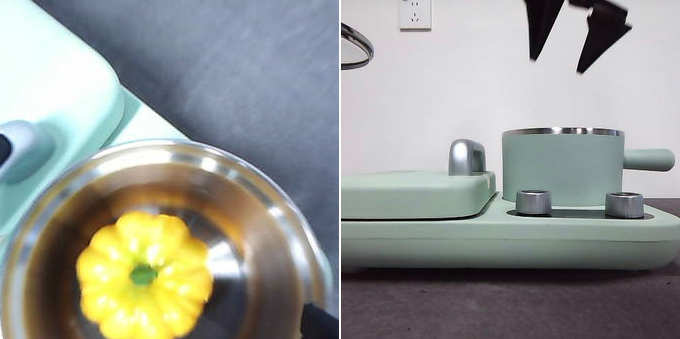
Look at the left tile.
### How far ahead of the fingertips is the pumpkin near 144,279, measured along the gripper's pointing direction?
108 mm

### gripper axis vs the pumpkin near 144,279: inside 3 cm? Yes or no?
No

